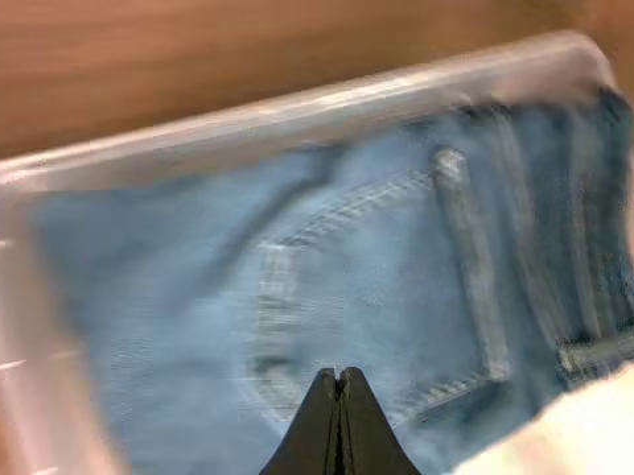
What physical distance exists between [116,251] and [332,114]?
14.1 centimetres

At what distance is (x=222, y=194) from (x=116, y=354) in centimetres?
9.7

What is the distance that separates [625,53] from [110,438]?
0.601m

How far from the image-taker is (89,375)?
22.2cm

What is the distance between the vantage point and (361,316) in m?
0.267

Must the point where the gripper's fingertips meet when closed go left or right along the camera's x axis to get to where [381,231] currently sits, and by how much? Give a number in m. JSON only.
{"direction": "right", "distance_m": 0.035}

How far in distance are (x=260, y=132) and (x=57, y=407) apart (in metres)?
0.192

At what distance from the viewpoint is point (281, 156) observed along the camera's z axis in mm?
247

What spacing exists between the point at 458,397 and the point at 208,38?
340 mm

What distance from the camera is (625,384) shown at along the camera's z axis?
0.426 metres

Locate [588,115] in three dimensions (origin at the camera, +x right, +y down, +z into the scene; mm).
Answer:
(177, -80, 266)

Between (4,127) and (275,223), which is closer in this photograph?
(275,223)

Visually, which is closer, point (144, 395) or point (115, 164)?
point (144, 395)

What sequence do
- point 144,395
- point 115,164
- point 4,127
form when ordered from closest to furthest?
point 144,395, point 115,164, point 4,127

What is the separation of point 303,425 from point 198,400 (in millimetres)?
184

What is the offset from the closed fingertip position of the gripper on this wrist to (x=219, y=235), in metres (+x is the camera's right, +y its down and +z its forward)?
(-0.057, -0.035, 0.141)

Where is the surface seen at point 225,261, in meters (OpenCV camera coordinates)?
(-0.050, 0.013, 0.238)

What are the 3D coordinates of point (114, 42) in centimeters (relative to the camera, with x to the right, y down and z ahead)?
(-16.0, -15.5, 34.9)

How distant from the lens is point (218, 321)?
0.239 m

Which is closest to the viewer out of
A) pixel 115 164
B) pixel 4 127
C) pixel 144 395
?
pixel 144 395

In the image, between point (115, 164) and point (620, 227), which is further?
point (620, 227)

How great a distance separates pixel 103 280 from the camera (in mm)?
222

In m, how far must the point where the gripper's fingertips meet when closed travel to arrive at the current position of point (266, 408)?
0.170

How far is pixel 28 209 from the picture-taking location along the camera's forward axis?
0.227m

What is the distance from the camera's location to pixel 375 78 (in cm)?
39.3

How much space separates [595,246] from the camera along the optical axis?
28.0 cm

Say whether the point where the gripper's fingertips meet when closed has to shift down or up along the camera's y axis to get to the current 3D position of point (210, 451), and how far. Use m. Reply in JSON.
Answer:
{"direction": "down", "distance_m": 0.081}
